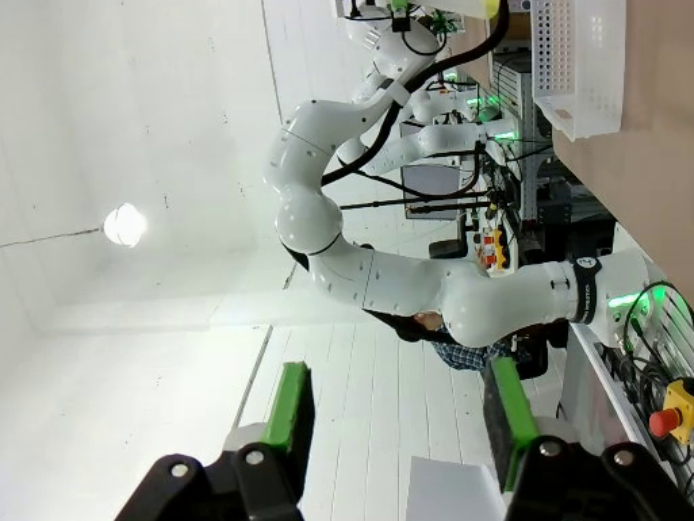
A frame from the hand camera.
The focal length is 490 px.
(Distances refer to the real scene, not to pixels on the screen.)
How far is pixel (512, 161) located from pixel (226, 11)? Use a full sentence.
The actual distance between pixel (512, 161) and pixel (226, 11) is close to 3.46 m.
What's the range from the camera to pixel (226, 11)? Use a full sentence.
In this image, the depth of pixel (226, 11) is roughly 4.06 m.
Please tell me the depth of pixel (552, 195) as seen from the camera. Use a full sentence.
Seen from the camera, pixel (552, 195) lies at a depth of 2.05 m.
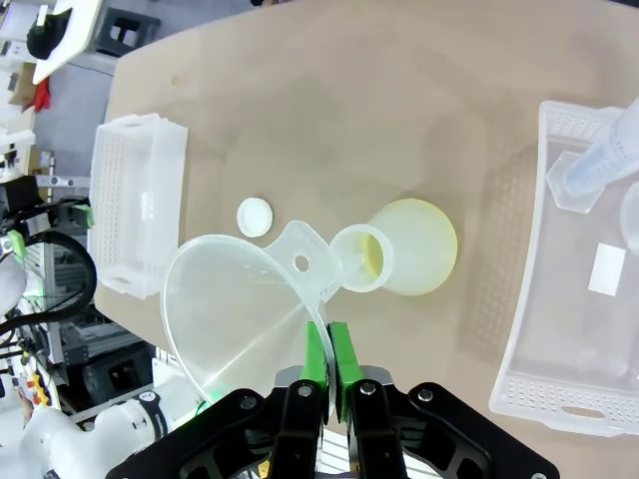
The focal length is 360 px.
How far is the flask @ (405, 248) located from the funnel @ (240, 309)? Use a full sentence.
The actual distance between the flask @ (405, 248) and the funnel @ (240, 309) is close to 0.14 m.
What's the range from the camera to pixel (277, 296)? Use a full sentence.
In this image, the depth of pixel (277, 296) is roughly 0.18 m.
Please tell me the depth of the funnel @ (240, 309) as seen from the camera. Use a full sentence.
Seen from the camera, the funnel @ (240, 309) lies at a depth of 0.18 m.
